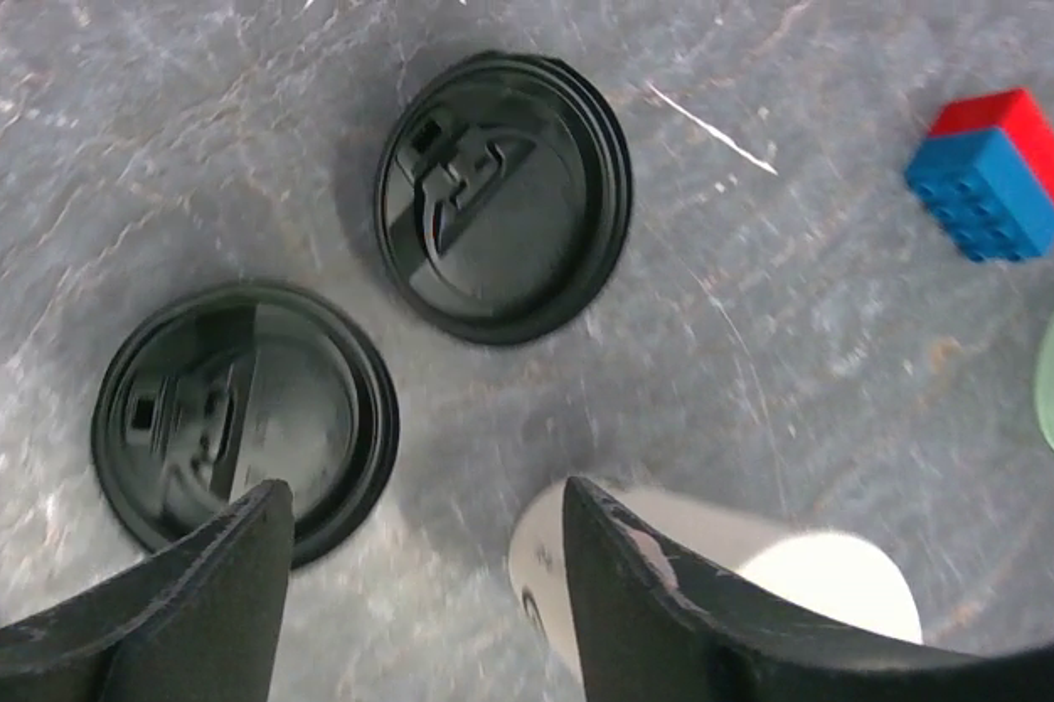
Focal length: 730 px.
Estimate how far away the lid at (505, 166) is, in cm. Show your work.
Actual size: about 9.3 cm
Endpoints: (490, 344), (515, 55)
Apparent size = sqrt((515 - 490)^2 + (344 - 55)^2) = 290 px
Distance = focal length * actual size / apparent size = 730 * 9.3 / 290 = 23.4 cm
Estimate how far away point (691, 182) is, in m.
0.279
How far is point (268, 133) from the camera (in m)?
0.224
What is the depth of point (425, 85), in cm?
23.7
